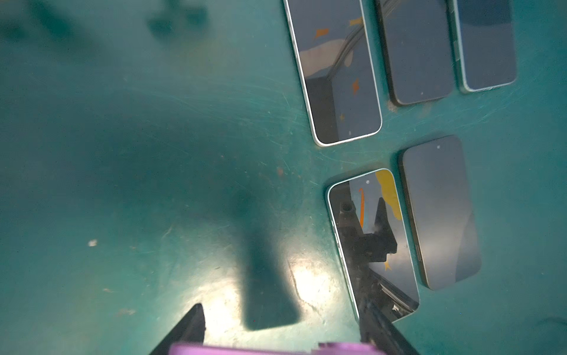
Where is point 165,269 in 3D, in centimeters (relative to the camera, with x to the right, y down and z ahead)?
(-9.9, 5.8, 17.3)

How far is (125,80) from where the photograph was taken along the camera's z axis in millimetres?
164

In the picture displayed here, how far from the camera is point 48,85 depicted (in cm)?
15.5

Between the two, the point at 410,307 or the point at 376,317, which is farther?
the point at 410,307

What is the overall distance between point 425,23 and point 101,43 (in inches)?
11.64

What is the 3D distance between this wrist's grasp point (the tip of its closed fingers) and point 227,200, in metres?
0.108

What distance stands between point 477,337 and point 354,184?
0.228m

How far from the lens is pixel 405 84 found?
0.199 meters

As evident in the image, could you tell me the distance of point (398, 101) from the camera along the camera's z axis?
198 mm

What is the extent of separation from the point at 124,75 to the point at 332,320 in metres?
0.278

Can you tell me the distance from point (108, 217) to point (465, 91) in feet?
1.204

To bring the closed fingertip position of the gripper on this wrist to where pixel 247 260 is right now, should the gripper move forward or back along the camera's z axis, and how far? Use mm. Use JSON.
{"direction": "forward", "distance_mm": 90}

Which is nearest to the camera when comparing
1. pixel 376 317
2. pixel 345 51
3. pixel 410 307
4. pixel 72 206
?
pixel 376 317

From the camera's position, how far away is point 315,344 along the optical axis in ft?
0.646

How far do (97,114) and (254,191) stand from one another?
13.9cm

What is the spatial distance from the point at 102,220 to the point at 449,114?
0.349 m

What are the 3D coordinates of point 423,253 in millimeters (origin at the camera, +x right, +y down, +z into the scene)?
(154, 55, 211)

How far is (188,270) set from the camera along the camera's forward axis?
176 mm

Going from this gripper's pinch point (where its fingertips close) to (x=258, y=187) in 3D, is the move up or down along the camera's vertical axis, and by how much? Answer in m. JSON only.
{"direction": "up", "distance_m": 0.059}

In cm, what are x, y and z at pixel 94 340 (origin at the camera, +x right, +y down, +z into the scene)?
(-15.5, 11.1, 16.5)

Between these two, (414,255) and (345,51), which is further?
(414,255)

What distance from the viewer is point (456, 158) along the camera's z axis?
0.214 meters

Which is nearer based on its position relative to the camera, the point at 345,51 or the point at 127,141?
the point at 127,141

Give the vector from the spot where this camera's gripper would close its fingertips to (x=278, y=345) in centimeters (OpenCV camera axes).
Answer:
(0.0, 8.1, 9.7)

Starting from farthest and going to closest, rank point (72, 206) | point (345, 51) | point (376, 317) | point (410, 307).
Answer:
1. point (410, 307)
2. point (345, 51)
3. point (72, 206)
4. point (376, 317)

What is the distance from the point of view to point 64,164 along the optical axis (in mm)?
158

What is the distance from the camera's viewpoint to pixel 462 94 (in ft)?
0.712
